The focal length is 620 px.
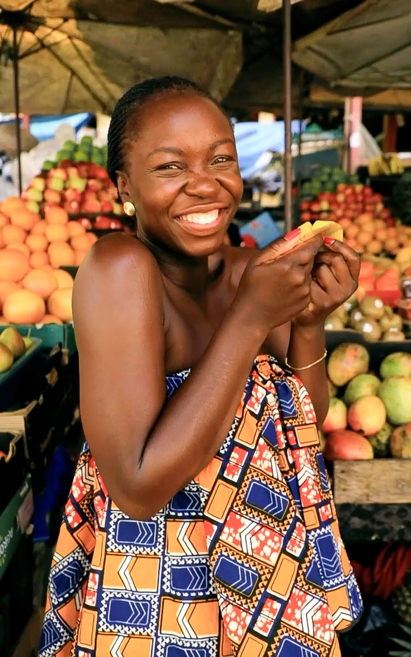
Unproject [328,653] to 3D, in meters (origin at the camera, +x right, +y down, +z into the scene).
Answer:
(0.24, 0.65, 1.23)

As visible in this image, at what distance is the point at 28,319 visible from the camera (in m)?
3.52

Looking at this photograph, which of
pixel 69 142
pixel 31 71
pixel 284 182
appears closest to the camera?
pixel 284 182

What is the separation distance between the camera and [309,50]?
4.23 metres

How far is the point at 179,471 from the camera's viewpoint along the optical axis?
1038mm

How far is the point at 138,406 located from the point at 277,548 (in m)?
0.40

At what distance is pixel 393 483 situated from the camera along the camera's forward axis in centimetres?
221

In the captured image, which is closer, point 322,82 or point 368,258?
point 368,258

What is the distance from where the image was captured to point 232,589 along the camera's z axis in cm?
115

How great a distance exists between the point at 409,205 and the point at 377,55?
427 cm

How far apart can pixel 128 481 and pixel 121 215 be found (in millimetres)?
5839

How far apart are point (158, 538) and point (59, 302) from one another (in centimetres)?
270

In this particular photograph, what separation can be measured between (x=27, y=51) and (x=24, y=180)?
11.8ft

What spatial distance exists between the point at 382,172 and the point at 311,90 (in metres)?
1.77

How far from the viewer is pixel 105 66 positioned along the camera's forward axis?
20.5ft

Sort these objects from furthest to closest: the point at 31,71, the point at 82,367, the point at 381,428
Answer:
the point at 31,71
the point at 381,428
the point at 82,367

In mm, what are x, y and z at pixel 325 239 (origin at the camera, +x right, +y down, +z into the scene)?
(258, -190, 1324)

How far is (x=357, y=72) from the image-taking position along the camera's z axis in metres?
4.84

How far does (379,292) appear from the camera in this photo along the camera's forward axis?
3.91 metres

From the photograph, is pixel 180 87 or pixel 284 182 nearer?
pixel 180 87

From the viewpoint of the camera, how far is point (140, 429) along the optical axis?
3.45 ft

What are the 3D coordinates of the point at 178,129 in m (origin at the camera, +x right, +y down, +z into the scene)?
(-0.05, -0.36, 1.12)

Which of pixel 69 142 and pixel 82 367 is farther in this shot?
pixel 69 142
